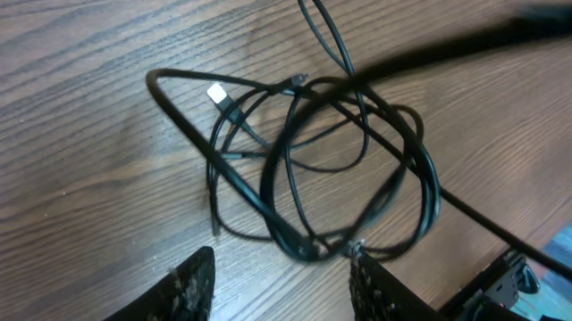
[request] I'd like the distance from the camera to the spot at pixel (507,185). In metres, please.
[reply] approximately 0.484 m
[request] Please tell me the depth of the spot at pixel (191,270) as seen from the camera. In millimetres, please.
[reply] approximately 75 mm
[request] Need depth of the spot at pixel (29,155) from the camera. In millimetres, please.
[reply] approximately 210 mm
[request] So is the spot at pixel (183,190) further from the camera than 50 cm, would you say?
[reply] no
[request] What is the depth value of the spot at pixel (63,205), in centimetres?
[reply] approximately 22.2 cm
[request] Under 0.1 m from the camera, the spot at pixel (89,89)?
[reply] no
